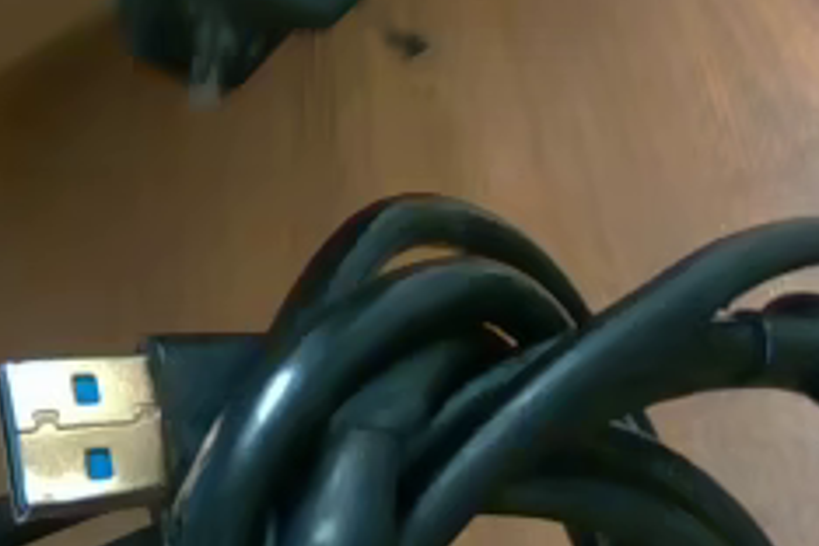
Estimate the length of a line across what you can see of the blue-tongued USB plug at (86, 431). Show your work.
Actual span ≈ 1.3 cm
Edges: (7, 444), (160, 421)
Apparent span = √((160 − 7)² + (444 − 421)²) = 155 px
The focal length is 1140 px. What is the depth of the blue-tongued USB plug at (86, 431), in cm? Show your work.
Distance = focal length × actual span / apparent span = 1140 × 1.3 / 155 = 9.6 cm
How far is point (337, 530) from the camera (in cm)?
7.9
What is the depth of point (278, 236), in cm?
62.7
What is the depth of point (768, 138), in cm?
48.5
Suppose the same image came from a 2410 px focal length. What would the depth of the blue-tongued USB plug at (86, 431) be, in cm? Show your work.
Distance = focal length × actual span / apparent span = 2410 × 1.3 / 155 = 20.2 cm
